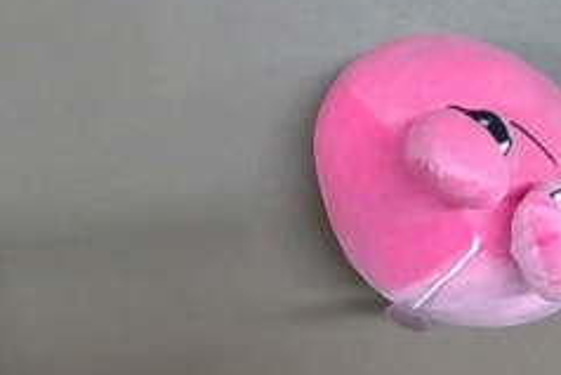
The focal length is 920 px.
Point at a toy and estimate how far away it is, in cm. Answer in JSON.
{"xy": [458, 168], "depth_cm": 40.8}
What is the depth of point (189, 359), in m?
0.630
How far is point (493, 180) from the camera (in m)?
0.409
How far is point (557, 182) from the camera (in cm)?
44.3
